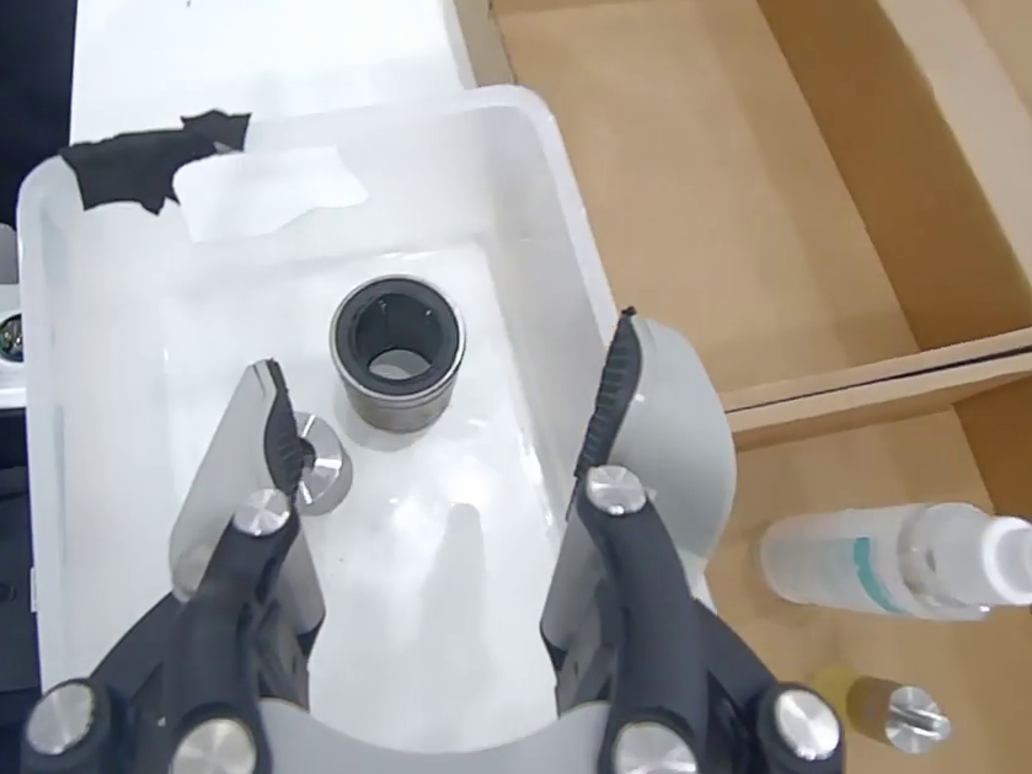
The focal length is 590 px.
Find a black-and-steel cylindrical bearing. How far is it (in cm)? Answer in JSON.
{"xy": [396, 337], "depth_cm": 24.9}
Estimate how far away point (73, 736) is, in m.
0.064
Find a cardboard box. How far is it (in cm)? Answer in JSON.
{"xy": [850, 153], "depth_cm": 33.1}
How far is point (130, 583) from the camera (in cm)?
24.5
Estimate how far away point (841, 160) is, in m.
0.337
